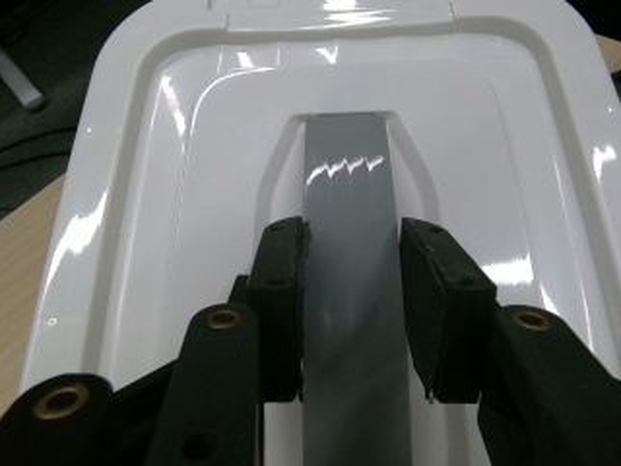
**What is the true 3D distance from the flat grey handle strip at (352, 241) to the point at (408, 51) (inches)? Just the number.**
4

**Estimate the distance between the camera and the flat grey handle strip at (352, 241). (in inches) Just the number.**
4

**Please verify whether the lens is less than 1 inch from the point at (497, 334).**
no

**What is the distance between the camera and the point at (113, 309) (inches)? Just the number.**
4

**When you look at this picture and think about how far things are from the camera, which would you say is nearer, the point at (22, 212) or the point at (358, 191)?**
point at (358, 191)

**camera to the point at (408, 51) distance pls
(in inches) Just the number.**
6

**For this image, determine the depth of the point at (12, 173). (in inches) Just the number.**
52

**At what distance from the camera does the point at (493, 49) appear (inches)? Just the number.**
6

